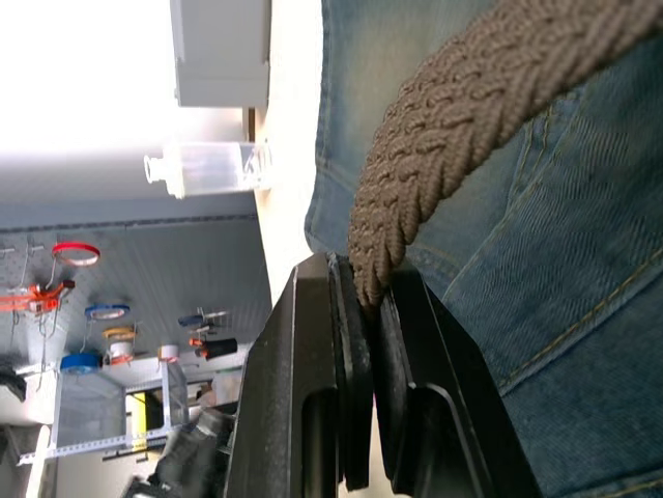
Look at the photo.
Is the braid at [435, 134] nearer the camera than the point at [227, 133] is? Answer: yes
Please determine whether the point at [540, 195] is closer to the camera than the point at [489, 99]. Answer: no
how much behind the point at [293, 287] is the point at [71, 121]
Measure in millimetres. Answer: I'd say 695 mm.
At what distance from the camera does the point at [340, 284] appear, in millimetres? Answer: Its depth is about 73 mm.
